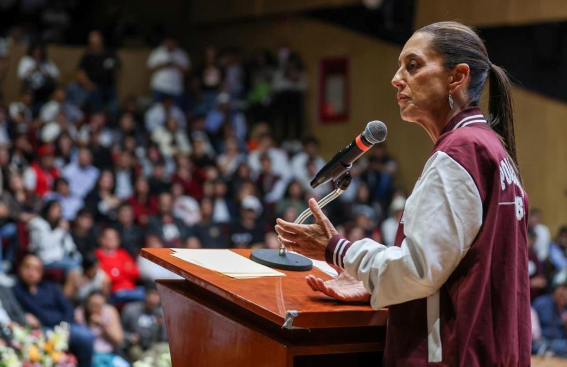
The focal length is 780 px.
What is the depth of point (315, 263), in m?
1.969
